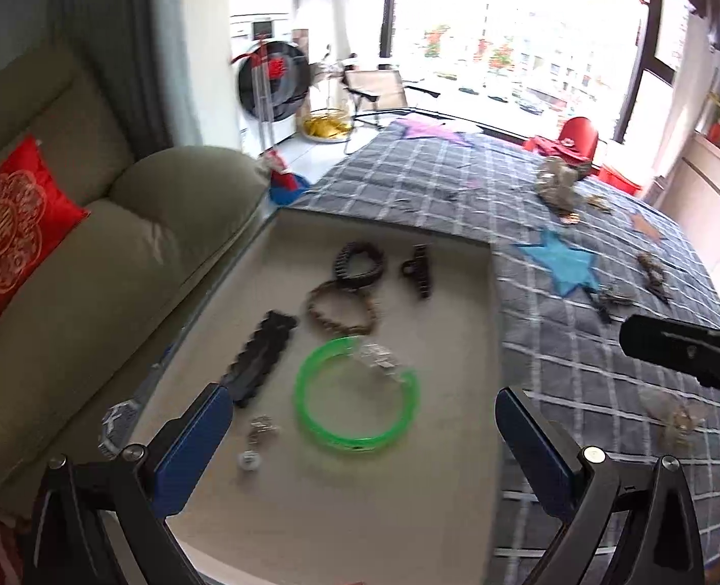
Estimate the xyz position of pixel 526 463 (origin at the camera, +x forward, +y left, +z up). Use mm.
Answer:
(77, -51, -53)

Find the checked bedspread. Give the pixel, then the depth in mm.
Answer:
(589, 354), 225 mm

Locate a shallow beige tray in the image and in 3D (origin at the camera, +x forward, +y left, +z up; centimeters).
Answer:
(410, 497), at (15.2, -2.9, -11.8)

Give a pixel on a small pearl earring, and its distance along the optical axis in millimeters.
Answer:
(251, 455), 161 millimeters

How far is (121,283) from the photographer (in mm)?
392

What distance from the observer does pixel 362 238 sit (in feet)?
0.941

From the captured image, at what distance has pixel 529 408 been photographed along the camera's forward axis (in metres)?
0.086

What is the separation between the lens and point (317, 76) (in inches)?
60.84

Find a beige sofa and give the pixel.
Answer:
[78,304]

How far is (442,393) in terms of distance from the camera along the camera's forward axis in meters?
0.199

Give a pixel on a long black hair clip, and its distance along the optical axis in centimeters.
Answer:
(259,357), 20.7 centimeters

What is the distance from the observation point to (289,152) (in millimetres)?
1764

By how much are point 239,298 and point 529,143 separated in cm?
186.6

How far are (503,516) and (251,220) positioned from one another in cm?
57.7

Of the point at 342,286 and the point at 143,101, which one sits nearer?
the point at 342,286

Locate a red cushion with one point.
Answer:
(6, 232)

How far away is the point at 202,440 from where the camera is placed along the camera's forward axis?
82 mm

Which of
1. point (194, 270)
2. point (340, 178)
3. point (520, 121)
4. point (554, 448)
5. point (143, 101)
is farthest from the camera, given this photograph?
point (520, 121)

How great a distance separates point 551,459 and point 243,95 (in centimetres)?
172.1

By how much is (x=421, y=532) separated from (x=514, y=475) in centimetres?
7.1

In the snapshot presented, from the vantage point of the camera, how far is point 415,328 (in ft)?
0.772

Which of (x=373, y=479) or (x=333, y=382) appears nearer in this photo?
(x=373, y=479)

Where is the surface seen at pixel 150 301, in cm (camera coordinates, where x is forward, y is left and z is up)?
(42.4, 33.4, -1.3)
